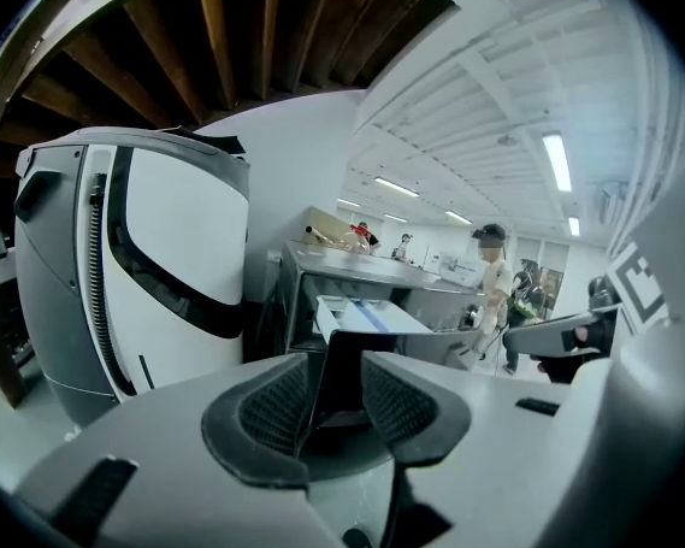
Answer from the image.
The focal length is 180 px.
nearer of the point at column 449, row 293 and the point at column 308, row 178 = point at column 449, row 293
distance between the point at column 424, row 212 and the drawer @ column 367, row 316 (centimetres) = 601
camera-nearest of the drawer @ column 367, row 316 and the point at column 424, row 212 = drawer @ column 367, row 316
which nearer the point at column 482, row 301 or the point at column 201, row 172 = point at column 201, row 172
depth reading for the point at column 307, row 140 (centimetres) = 140
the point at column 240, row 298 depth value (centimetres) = 48
